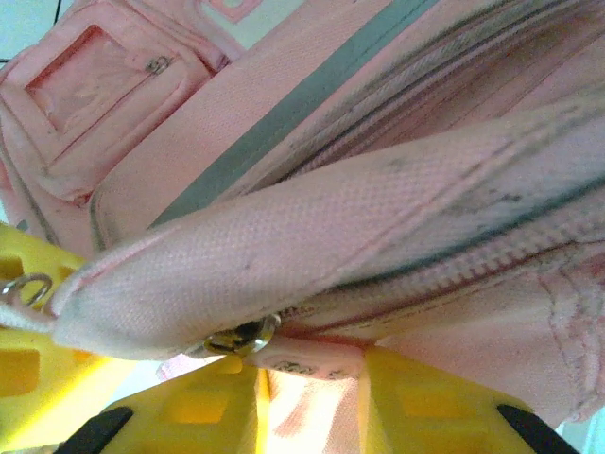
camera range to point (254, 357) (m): 0.08
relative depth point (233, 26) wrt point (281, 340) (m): 0.16
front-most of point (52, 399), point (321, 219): point (321, 219)
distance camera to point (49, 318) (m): 0.08
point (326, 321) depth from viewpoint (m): 0.09
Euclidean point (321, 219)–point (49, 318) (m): 0.07
